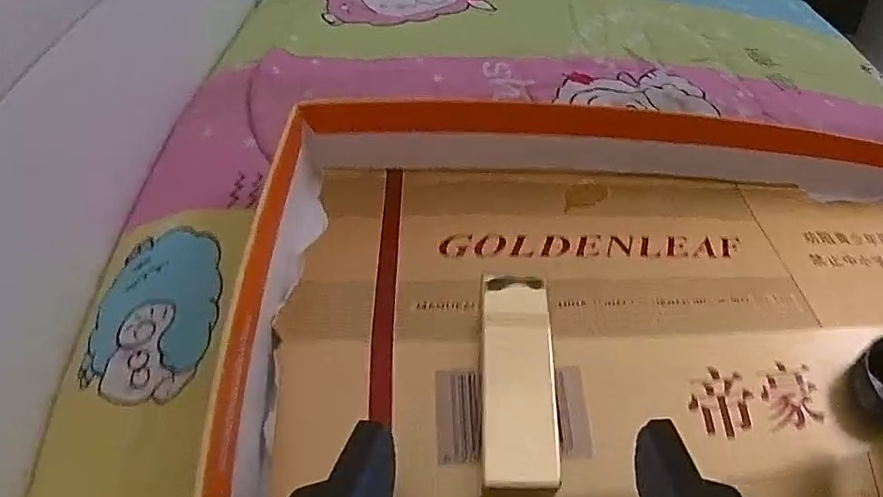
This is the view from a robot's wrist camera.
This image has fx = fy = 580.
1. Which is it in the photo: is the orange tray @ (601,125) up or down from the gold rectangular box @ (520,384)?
Up.
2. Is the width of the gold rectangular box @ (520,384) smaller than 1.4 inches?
Yep.
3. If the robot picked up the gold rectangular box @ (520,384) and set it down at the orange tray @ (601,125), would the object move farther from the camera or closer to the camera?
Farther.
